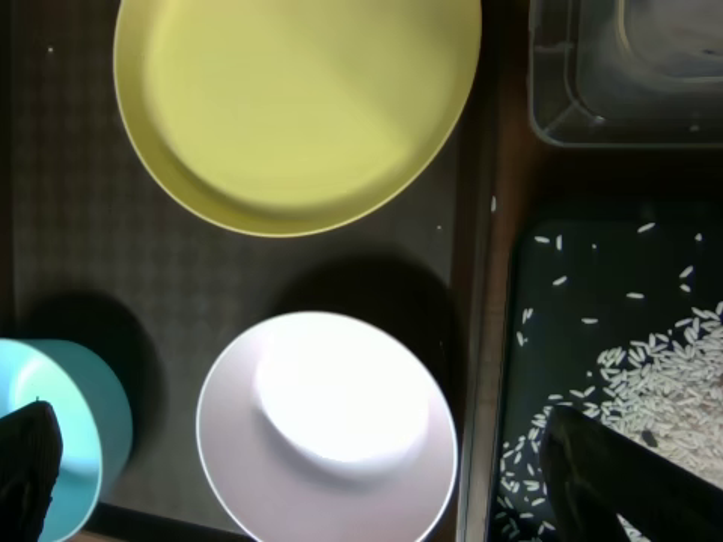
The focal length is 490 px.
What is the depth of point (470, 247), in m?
0.237
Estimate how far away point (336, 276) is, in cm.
25.7
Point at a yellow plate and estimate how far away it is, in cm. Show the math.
Position in the image: (292, 97)
Opposite edges: (122, 118), (457, 118)
Apparent span = 457 − 122 = 335 px
True span ≈ 17.2 cm
Depth = focal length × true span / apparent span = 490 × 17.2 / 335 = 25.2 cm
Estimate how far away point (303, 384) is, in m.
0.265
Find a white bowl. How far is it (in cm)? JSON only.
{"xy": [314, 378], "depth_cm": 26.3}
